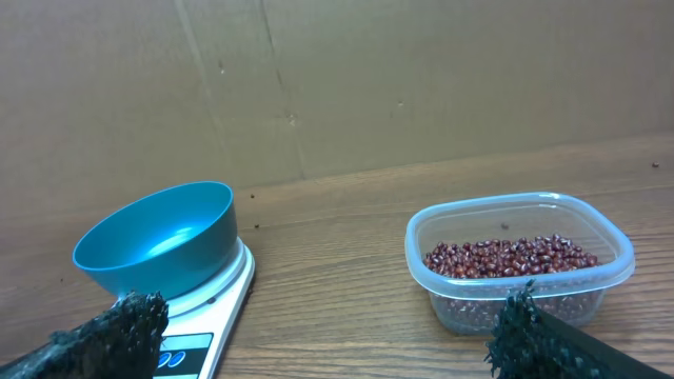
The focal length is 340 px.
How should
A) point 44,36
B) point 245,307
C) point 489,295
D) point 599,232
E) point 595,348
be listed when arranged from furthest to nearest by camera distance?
point 44,36 > point 245,307 > point 599,232 > point 489,295 > point 595,348

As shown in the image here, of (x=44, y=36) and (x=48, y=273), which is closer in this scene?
(x=48, y=273)

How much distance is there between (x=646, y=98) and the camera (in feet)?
1.704

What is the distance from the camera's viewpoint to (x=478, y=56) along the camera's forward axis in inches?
20.61

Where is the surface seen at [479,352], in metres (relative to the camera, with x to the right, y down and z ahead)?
(0.115, 0.130, 0.268)

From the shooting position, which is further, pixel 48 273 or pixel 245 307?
pixel 48 273

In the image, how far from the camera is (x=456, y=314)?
0.860 ft

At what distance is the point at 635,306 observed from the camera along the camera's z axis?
0.905ft

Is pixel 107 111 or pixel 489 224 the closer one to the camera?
pixel 489 224

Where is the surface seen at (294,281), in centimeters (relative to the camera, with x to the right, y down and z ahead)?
(-4.5, 10.7, 39.1)

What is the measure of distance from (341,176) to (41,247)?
0.561 metres

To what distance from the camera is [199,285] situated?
0.350 meters

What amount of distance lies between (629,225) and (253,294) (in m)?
0.415

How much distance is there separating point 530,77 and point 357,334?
1.541ft

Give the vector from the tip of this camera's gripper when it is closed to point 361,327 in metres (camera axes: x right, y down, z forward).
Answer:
(0.026, 0.094, 0.219)

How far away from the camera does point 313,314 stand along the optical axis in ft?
1.118

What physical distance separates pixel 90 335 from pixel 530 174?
548 mm

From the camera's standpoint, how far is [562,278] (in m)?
0.226

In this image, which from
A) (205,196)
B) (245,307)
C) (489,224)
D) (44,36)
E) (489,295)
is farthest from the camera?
(44,36)

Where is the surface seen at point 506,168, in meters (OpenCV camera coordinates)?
(0.265, -0.029, 0.525)

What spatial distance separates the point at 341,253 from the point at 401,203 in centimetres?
13.1

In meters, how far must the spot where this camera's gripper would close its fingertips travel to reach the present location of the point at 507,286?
0.184

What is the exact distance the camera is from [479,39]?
513 millimetres

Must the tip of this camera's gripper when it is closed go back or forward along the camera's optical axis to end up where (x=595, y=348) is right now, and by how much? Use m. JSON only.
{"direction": "back", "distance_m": 0.030}

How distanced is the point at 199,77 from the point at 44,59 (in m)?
0.288

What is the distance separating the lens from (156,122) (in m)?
0.635

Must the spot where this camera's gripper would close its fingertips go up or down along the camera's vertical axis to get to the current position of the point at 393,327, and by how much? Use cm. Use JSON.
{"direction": "down", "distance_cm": 9.1}
